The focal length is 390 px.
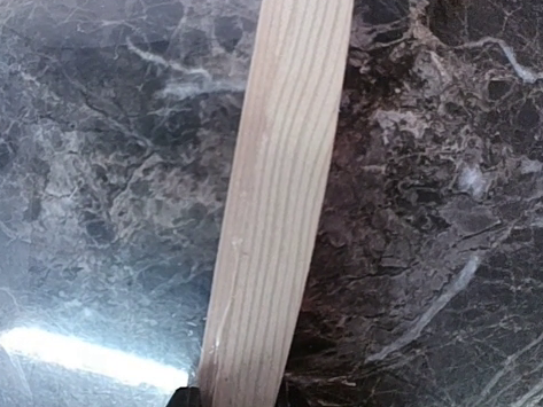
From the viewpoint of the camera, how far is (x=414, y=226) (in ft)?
0.317

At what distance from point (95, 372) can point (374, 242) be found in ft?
0.294

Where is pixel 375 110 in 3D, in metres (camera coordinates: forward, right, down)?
(0.095, 0.026, -0.023)

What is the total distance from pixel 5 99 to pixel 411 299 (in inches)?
5.19

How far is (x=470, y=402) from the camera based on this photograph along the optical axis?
0.100 metres

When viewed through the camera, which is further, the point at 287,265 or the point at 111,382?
the point at 111,382

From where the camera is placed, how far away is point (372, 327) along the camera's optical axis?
9.9cm

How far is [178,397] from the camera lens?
0.082 metres

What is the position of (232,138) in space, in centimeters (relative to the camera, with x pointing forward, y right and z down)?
(9.6, -1.0, -1.6)

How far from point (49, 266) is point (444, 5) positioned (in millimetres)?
135

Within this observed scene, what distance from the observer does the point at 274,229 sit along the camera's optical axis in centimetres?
7.9

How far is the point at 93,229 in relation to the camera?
100 mm

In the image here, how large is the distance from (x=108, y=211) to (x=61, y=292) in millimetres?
30

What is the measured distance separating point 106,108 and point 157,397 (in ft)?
0.277

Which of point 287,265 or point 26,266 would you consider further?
point 26,266

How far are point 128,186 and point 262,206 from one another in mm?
42

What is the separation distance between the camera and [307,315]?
0.327ft

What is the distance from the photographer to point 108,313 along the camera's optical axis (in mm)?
102

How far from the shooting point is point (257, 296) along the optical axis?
3.15 inches

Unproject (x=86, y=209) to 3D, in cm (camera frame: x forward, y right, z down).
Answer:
(10.0, -5.1, 0.2)
